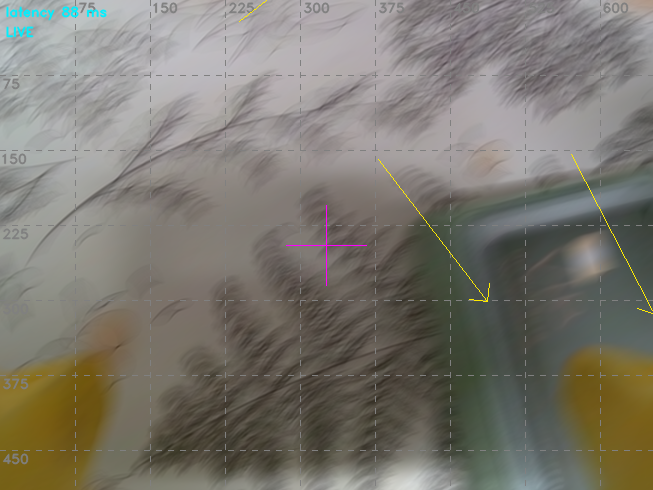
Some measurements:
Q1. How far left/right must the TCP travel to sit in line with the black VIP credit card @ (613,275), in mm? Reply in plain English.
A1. Close to 77 millimetres to the right.

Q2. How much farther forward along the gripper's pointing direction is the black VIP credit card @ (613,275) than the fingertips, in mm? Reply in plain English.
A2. The black VIP credit card @ (613,275): 38 millimetres.

